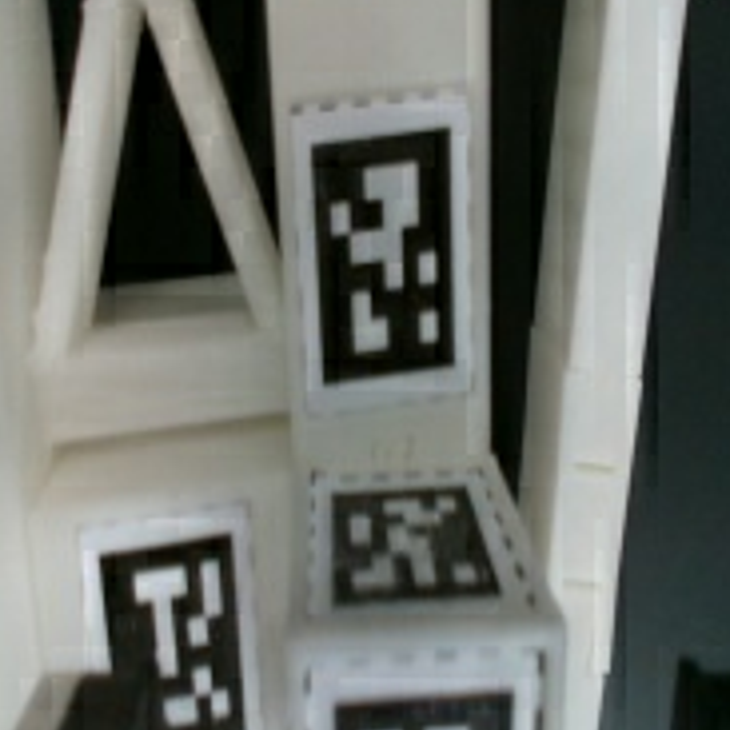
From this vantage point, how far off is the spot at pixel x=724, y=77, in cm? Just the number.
19.0
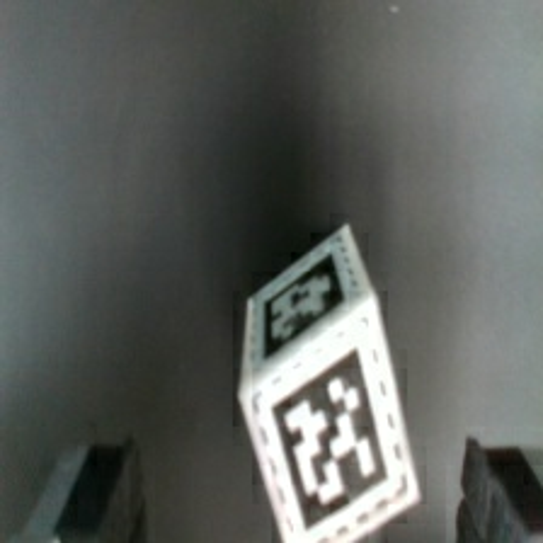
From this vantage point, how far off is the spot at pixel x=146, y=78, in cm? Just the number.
9.9
